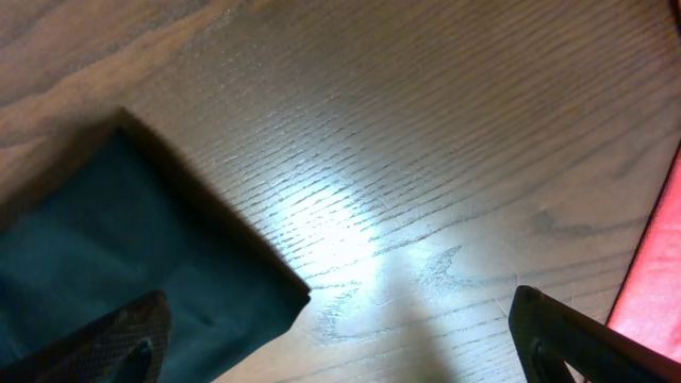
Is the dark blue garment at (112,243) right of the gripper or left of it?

Left

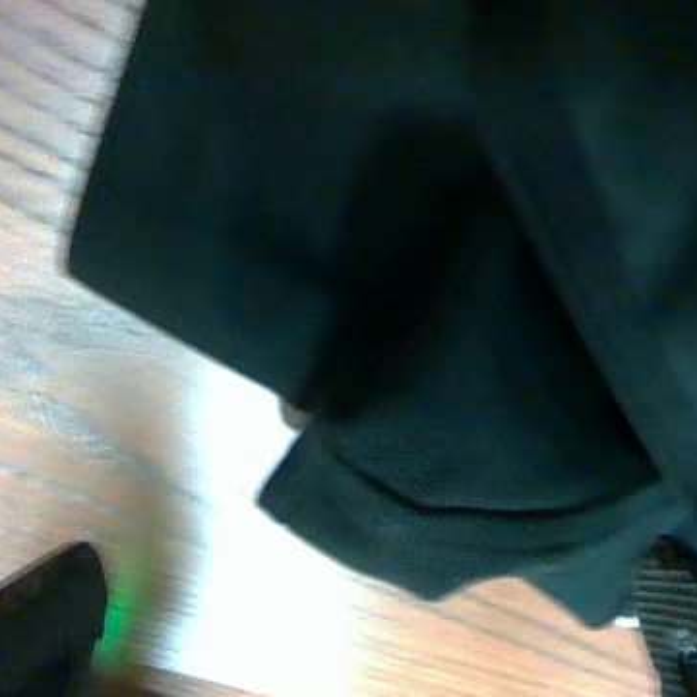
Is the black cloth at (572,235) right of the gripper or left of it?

Right

